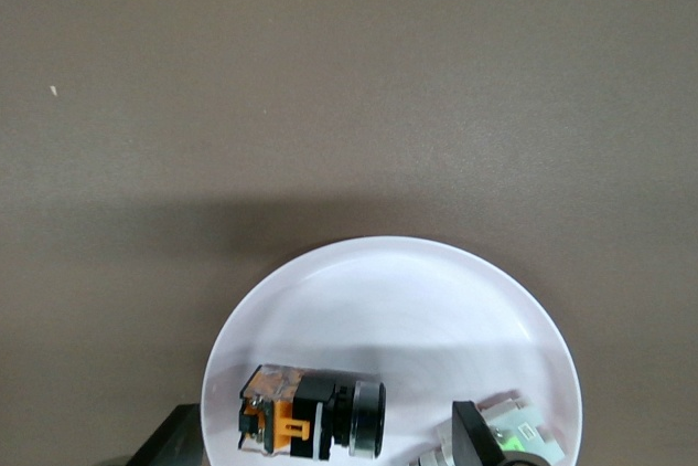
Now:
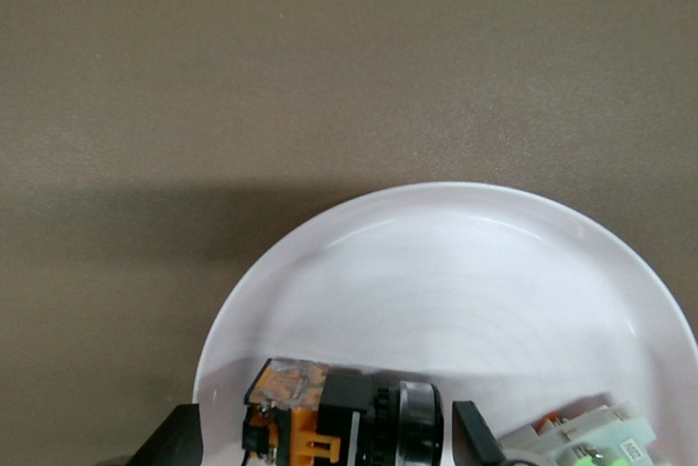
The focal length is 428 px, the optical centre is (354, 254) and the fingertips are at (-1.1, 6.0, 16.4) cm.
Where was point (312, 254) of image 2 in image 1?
[293, 285]
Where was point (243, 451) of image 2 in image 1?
[239, 432]
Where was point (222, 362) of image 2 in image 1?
[223, 367]
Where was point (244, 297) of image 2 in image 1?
[240, 318]
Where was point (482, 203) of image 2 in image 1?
[421, 251]
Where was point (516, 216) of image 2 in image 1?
[447, 261]
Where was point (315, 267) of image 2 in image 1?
[296, 294]
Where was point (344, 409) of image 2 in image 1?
[311, 401]
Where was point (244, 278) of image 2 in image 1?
[240, 303]
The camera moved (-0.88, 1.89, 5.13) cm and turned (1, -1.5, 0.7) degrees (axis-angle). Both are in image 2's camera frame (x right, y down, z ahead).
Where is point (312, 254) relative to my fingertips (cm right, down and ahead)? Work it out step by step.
Match in image 1: (293, 285)
Lens distortion: small
With the camera's turn undone = (293, 285) rotated by (-1, 1.5, -0.7) degrees = (305, 293)
Disparity in y = 293 - 254 = 39 px
Pixels from centre = 293 - 254 = 39 px
Depth = (focal length * move down - pixels from centre * move ahead) / disparity = (428 * 1.89 - 39 * 5.13) / 39 = (808.92 - 200.07) / 39 = 608.85 / 39 = 15.6 cm
Right of the camera = (x - centre x) * depth / focal length = (312 - 354) * 15.6 / 428 = -1.5 cm
Down from the camera = (y - centre y) * depth / focal length = (254 - 254) * 15.6 / 428 = 0.0 cm
Offset = (right, down, depth) - fingertips = (-1.5, 0.0, 15.6) - (-1.1, 6.0, 16.4) = (-0.4, -6.0, -0.8) cm
Between the fingers? no
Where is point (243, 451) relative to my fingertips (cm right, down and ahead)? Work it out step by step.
Match in image 1: (239, 432)
Lens distortion: small, but the point shifts too little to triangulate reliably
Estimated depth ≈ 16.7 cm
Right of the camera = (x - centre x) * depth / focal length = (243 - 354) * 16.7 / 428 = -4.3 cm
Down from the camera = (y - centre y) * depth / focal length = (451 - 254) * 16.7 / 428 = 7.7 cm
Offset = (right, down, depth) - fingertips = (-4.3, 7.7, 16.7) - (-1.1, 6.0, 16.4) = (-3.2, 1.7, 0.3) cm
Between the fingers? maybe
